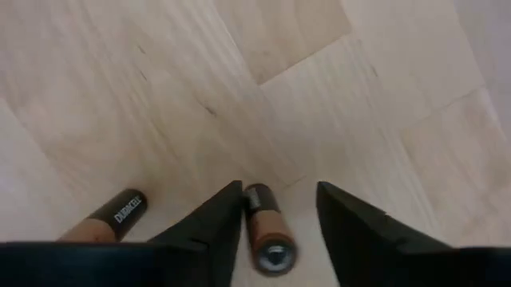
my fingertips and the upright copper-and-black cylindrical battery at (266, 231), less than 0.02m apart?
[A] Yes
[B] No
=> B
